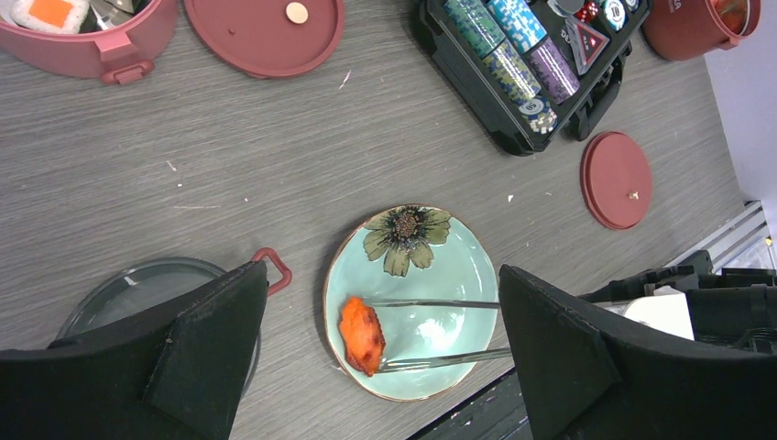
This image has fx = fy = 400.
To land on the pale green flowered plate at (419, 245), should the red inner lid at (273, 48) move up or down on screen?
Down.
would the gripper's fingertips end up beyond the red inner lid after going 0.1 m forward?
No.
Is it true that advancing the gripper 0.42 m would make its fingertips undershoot the pale green flowered plate at (419, 245)?
No.
In this wrist camera shot, should the red inner lid be moved to the right or to the left to line up with the gripper?
Right.
